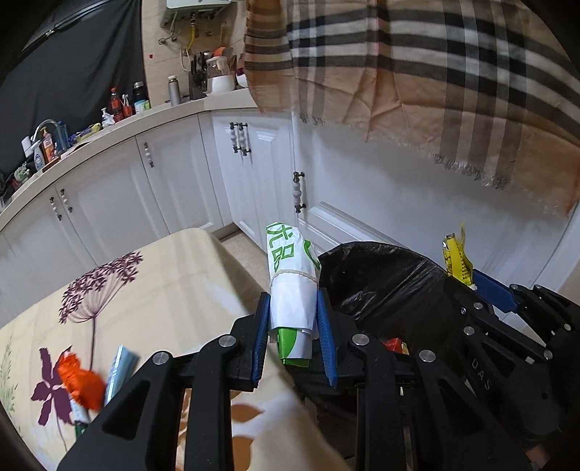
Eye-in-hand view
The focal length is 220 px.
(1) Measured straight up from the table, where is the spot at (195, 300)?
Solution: Approx. 0mm.
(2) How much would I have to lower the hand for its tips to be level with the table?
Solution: Approx. 48mm.
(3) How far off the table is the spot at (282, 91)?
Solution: Approx. 143mm.
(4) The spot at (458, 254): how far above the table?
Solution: Approx. 54mm.
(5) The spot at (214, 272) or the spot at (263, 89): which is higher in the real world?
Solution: The spot at (263, 89).
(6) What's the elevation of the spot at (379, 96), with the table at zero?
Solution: Approx. 144mm.
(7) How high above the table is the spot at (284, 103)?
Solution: Approx. 117mm.
